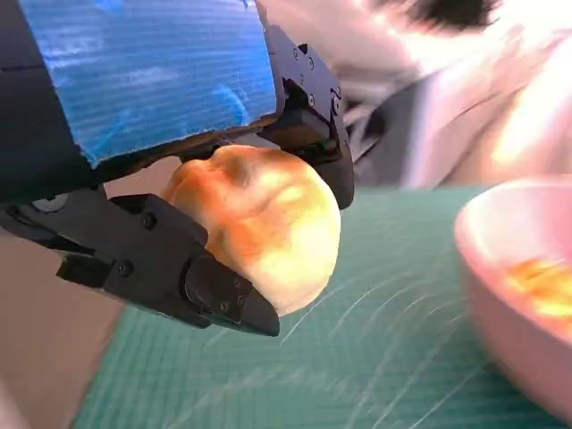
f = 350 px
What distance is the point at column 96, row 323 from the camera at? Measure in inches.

11.2 inches

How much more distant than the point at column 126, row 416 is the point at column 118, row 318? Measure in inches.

2.7 inches

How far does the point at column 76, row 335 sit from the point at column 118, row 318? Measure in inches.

1.2 inches

